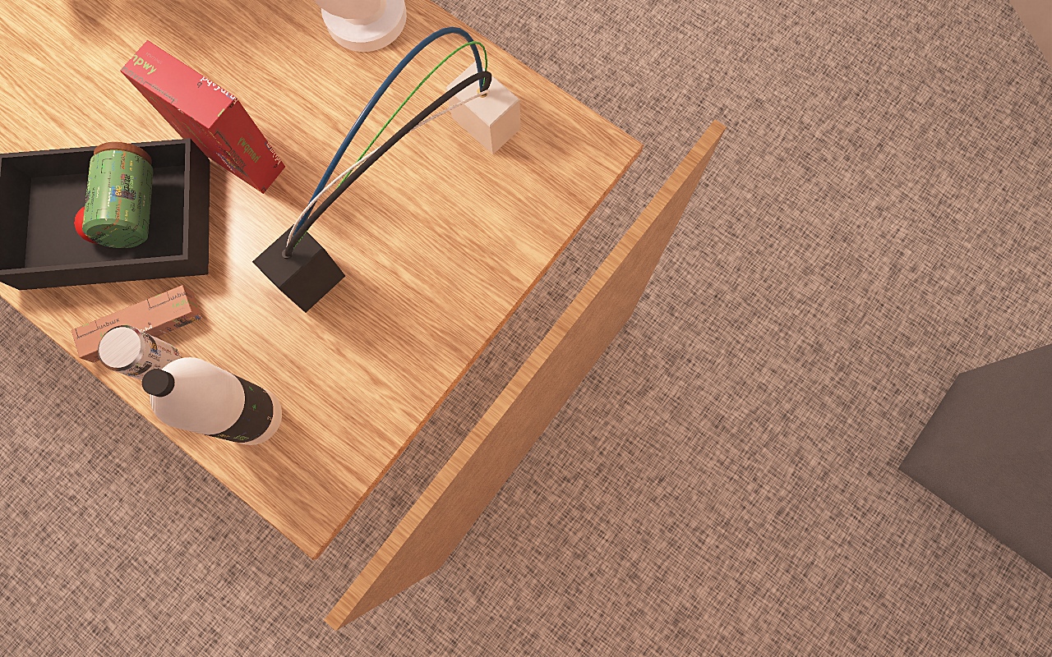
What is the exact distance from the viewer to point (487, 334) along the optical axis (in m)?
1.187

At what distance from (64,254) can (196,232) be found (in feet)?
0.769

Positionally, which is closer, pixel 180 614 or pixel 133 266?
pixel 133 266

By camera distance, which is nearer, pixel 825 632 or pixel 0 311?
pixel 825 632

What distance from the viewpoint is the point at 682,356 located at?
82.89 inches

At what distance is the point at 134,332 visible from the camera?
106.6 cm

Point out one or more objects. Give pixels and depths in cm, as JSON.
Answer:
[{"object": "bottle", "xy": [212, 402], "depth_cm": 92.2}, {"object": "jar", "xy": [118, 195], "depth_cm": 111.2}]

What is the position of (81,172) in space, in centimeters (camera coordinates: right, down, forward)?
(-73.1, -25.6, 125.1)

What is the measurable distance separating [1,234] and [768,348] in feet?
5.791

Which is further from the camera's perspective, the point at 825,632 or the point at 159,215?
the point at 825,632

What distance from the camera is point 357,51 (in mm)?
1303

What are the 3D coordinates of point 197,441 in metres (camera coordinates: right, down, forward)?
(-0.497, 0.171, 1.151)

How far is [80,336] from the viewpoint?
3.777ft

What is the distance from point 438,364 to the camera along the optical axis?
1177 mm

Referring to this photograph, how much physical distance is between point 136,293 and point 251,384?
0.996 feet

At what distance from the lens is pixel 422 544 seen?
117.3cm

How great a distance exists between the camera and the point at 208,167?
125.1 cm

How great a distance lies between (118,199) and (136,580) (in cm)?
127.9
